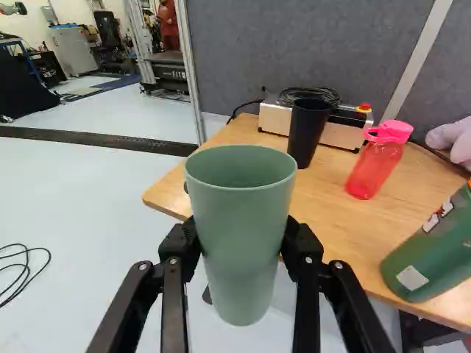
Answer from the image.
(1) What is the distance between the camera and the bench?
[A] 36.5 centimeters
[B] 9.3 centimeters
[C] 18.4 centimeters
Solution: A
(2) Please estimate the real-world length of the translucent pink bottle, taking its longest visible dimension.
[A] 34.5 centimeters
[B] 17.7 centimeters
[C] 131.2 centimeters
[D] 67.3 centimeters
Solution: B
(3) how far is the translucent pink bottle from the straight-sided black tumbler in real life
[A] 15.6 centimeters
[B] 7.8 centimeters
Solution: A
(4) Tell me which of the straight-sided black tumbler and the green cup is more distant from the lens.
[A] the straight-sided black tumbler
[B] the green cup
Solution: A
